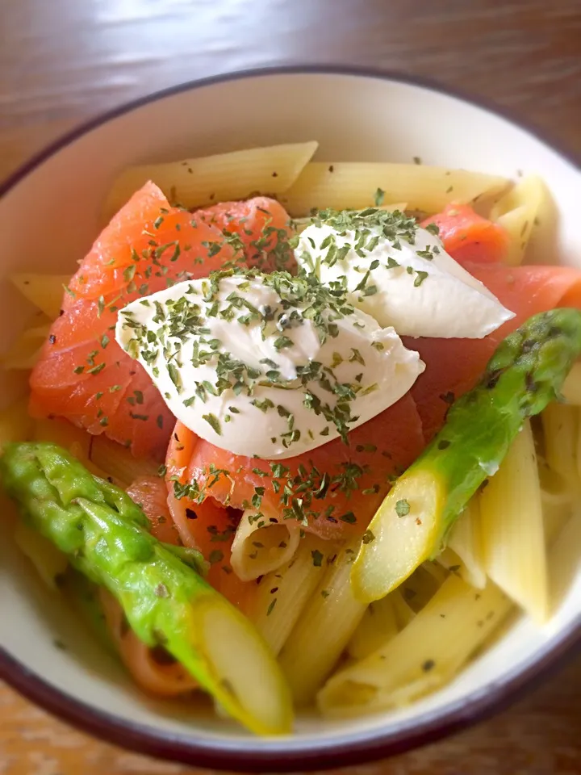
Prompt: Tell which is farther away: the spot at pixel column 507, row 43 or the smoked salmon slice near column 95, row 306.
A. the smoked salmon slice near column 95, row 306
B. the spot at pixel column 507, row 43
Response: B.

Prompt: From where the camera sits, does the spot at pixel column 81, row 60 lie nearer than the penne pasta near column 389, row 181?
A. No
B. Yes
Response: A.

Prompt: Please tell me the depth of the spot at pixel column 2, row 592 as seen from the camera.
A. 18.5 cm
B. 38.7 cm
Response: A.

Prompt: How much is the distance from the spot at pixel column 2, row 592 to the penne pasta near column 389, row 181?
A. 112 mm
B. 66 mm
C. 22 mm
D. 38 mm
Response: A.

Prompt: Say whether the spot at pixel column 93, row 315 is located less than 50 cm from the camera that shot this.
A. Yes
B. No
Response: A.

